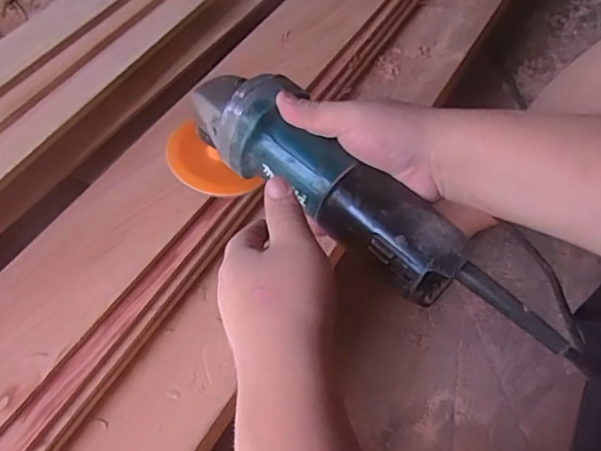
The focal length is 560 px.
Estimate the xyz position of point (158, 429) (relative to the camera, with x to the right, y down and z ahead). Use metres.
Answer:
(-0.119, 0.172, 0.471)

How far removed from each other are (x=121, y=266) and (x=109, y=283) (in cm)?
1.8

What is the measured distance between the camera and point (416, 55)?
2.330 feet

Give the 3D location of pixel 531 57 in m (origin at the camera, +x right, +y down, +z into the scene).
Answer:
(0.400, -0.291, 0.970)

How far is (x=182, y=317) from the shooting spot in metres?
0.522

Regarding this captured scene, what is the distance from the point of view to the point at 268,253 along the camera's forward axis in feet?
1.086

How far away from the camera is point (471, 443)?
771 mm

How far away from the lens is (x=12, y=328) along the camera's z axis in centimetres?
46.0

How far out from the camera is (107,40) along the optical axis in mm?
597

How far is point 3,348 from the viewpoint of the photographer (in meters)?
0.452

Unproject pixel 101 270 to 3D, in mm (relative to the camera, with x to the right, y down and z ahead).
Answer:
(-174, 40, 490)

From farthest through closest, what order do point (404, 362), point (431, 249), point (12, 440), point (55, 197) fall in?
point (404, 362), point (55, 197), point (12, 440), point (431, 249)

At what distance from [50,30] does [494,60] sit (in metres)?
0.714

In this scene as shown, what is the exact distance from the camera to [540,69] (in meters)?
0.964

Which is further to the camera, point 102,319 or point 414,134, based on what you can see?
point 102,319

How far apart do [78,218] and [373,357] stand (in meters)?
0.464

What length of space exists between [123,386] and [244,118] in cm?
25.5

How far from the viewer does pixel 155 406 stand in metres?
0.480

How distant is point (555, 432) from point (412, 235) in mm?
545

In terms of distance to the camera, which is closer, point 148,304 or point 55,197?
point 148,304

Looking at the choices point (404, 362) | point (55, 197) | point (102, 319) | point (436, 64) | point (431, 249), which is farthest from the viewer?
point (404, 362)

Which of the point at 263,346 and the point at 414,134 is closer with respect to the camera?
the point at 263,346

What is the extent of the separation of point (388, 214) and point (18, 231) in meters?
0.377
